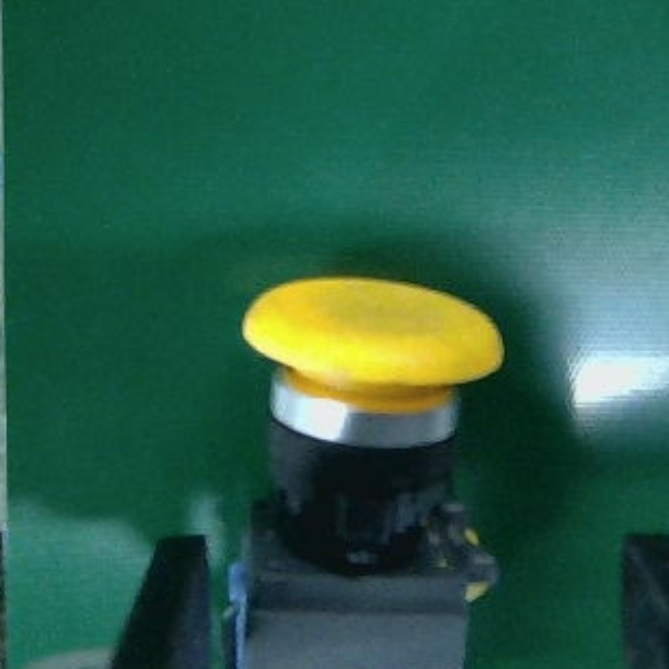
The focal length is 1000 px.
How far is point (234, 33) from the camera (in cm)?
16.1
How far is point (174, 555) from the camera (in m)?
0.14
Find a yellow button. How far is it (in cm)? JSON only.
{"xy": [375, 345], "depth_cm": 14.7}
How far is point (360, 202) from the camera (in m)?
0.17
